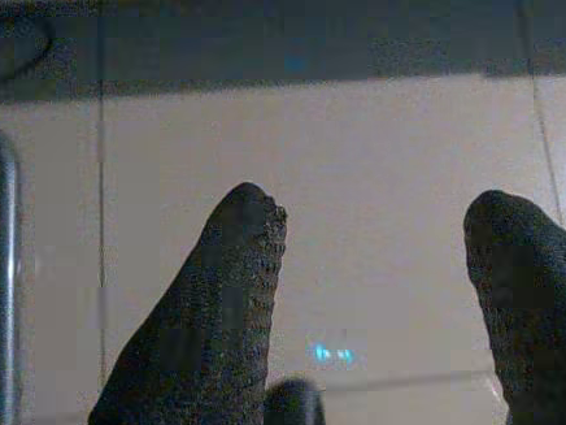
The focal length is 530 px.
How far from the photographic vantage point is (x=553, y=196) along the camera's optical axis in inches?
25.55

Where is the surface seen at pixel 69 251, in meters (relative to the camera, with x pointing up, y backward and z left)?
(-0.045, -0.640, 0.248)

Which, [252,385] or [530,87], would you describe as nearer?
[252,385]

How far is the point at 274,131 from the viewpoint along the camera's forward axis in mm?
663

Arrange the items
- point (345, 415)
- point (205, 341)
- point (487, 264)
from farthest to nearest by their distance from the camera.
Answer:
point (345, 415) → point (487, 264) → point (205, 341)

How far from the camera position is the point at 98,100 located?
0.668 meters

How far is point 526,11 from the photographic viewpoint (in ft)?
2.226

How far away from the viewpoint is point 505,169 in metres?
0.654

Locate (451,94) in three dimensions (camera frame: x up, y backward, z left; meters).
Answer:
(0.155, -0.667, -0.222)

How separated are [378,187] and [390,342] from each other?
7.39 inches

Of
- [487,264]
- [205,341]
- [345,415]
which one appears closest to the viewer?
[205,341]

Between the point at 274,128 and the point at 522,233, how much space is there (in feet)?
1.962

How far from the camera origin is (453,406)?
1.998 ft

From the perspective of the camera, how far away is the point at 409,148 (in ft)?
2.161

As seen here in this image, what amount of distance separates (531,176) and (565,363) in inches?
25.94

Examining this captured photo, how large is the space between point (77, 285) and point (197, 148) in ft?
0.694

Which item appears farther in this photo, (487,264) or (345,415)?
(345,415)

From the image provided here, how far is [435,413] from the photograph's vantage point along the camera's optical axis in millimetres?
608

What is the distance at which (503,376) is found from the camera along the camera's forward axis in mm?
84

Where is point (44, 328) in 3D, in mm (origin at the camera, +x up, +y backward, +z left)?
(-130, -626, 268)

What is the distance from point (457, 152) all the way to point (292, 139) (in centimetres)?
21.3

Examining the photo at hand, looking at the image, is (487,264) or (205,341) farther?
(487,264)

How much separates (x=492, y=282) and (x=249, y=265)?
42 mm
